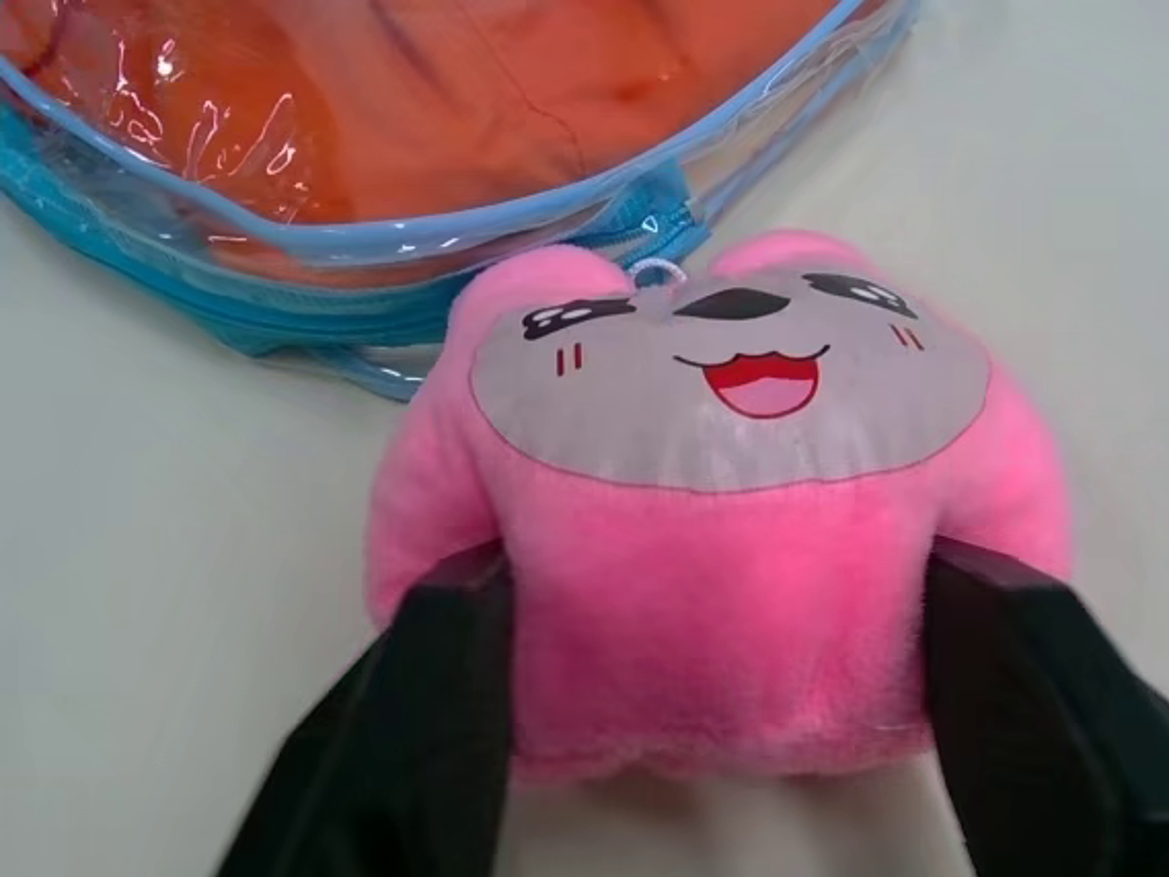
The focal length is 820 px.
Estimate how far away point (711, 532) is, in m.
0.078
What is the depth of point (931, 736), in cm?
8.7
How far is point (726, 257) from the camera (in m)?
0.133
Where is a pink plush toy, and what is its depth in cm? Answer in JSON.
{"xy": [713, 467], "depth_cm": 7.9}
